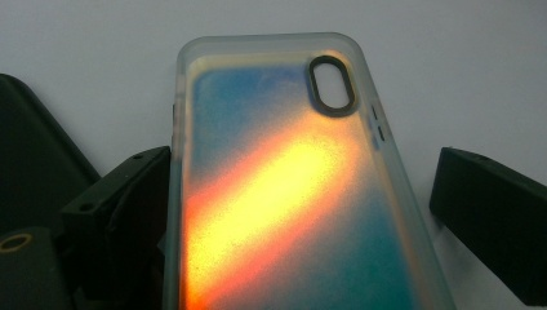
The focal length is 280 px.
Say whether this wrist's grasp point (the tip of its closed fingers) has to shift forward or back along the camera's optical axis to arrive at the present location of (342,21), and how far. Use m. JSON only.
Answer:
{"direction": "forward", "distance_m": 0.023}

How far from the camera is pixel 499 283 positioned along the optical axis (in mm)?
84

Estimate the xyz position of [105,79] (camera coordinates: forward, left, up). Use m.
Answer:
(0.122, 0.074, 0.033)

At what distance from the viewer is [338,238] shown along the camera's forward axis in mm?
81

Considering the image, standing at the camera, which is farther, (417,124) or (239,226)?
(417,124)

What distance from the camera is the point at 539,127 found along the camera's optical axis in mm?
109

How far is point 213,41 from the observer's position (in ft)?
0.373

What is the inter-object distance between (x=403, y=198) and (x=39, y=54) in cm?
16.5

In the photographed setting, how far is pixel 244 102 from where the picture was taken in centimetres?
9.9

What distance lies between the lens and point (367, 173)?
0.291ft

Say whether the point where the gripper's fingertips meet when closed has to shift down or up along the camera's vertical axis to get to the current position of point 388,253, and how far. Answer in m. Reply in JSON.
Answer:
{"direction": "down", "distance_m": 0.026}

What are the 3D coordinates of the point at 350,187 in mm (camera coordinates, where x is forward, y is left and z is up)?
(87, -24, -10)

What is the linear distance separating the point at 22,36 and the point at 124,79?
0.061 meters

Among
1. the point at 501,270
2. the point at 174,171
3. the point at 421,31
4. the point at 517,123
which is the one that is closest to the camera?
the point at 501,270

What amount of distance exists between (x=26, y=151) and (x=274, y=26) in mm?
111

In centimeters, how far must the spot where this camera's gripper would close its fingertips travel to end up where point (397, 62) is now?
6.3

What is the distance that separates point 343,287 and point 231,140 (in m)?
0.055

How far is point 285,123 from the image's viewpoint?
0.316 feet

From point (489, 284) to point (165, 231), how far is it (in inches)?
3.96

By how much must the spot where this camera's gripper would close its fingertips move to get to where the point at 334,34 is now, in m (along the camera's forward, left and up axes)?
(0.018, -0.019, 0.058)

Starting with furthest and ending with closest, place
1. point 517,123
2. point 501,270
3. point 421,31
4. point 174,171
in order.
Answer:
point 421,31
point 517,123
point 174,171
point 501,270

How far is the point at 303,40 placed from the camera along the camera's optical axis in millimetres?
126

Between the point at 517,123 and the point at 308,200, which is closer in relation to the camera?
the point at 308,200

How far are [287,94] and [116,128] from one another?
0.069 meters

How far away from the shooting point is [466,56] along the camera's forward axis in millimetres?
124

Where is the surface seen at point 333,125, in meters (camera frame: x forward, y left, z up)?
(0.096, -0.020, 0.010)
